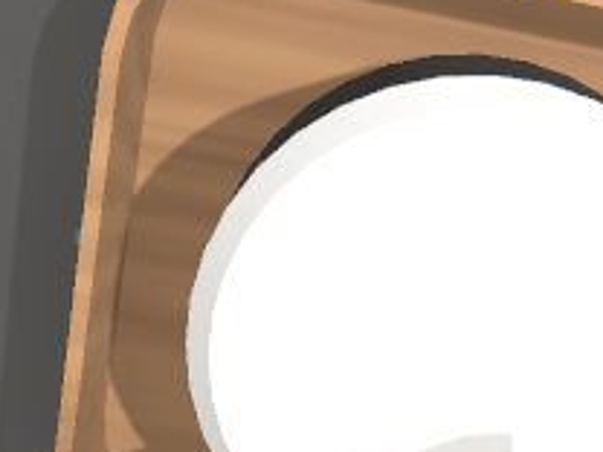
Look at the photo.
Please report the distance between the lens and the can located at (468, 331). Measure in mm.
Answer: 162 mm
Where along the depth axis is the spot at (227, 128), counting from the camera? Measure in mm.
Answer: 192 mm
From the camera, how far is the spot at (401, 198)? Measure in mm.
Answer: 157 mm
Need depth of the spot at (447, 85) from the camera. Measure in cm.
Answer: 15.6 cm
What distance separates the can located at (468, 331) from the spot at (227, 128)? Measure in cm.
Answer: 5.7 cm
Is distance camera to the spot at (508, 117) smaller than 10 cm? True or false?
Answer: false
